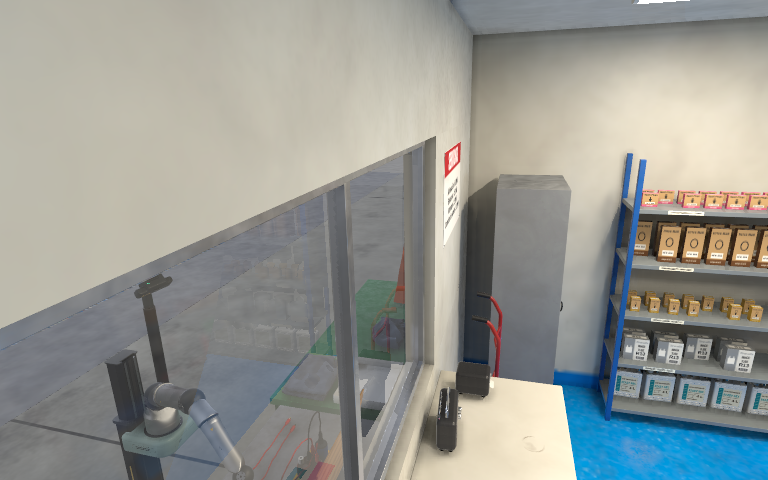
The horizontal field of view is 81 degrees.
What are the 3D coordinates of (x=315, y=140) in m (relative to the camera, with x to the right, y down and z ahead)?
(-0.119, -0.173, 0.787)

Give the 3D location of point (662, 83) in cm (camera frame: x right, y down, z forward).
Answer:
(188.1, -105.7, 306.0)

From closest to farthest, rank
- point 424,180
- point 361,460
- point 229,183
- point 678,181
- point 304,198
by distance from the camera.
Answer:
point 229,183 < point 304,198 < point 361,460 < point 424,180 < point 678,181

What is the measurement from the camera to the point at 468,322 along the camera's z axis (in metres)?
3.945

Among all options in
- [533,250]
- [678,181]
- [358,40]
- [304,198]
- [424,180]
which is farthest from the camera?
[678,181]

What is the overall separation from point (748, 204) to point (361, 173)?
290.7cm

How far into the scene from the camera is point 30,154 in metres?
0.324

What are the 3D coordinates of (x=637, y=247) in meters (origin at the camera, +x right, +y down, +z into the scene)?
(1.795, 0.053, 3.208)

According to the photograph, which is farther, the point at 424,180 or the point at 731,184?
the point at 731,184

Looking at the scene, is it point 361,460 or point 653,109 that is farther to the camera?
point 653,109

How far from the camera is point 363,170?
1204 millimetres

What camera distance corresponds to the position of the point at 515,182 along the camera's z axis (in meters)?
3.105

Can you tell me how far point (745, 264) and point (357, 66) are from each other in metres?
3.170

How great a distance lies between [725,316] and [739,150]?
1.132 metres

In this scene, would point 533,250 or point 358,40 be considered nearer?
point 358,40

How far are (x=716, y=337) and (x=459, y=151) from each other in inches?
97.87

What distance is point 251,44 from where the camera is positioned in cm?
58.3

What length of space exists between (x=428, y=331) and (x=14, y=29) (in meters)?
2.111

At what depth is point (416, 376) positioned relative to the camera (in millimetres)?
2162

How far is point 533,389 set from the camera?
235.2cm

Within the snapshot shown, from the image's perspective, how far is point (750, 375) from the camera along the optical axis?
3095 millimetres

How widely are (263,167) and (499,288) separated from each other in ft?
8.824

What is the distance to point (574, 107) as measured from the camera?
3245mm
